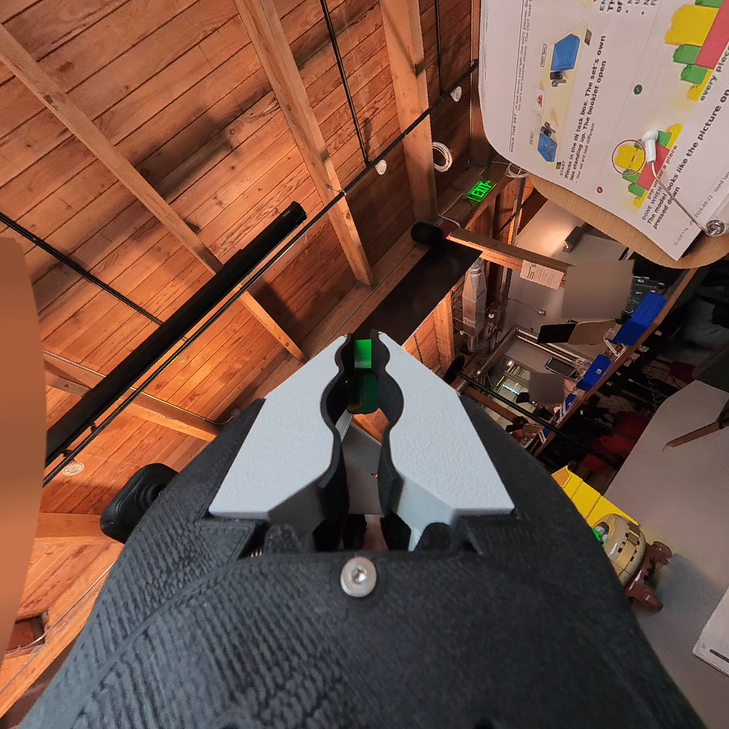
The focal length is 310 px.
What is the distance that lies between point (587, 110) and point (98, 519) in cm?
424.1

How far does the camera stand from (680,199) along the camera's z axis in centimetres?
25.2

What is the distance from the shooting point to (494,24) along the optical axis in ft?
1.079

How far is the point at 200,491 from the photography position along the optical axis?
0.068 meters

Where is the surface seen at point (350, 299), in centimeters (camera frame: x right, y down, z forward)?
(-18.1, -83.3, 389.2)

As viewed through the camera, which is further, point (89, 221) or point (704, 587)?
point (89, 221)

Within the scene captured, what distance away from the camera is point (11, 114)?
1.507 m

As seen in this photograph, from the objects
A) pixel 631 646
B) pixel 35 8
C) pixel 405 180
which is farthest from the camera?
pixel 405 180

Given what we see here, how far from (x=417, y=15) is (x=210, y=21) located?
1.629m

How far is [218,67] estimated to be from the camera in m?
1.962

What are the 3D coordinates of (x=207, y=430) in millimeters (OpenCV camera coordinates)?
(-1607, 673, 3123)

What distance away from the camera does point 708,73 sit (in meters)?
0.203

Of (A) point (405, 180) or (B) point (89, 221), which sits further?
(A) point (405, 180)

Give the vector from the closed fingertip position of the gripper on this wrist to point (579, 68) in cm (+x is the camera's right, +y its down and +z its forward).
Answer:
(19.1, -24.6, 11.5)

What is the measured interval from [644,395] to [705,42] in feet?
10.925

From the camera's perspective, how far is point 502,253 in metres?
3.539

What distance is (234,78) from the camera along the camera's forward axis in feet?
6.721

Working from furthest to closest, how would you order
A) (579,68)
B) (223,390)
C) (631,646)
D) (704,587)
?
1. (223,390)
2. (579,68)
3. (704,587)
4. (631,646)

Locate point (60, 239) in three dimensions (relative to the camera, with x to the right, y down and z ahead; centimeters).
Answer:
(-184.1, -75.5, 185.3)

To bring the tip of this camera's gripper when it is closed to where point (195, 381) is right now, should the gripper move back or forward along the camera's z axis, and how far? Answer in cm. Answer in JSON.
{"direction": "forward", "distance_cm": 287.7}

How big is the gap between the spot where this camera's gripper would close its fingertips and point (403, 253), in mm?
4107

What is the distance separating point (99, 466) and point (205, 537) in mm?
3684

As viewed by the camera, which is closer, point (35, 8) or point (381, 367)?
point (381, 367)

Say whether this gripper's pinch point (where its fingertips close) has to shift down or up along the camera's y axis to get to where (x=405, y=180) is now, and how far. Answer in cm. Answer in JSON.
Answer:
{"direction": "up", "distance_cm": 218.2}

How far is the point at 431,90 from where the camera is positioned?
10.693 ft

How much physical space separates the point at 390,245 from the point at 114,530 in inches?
167.70

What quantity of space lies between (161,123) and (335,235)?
1.723 m
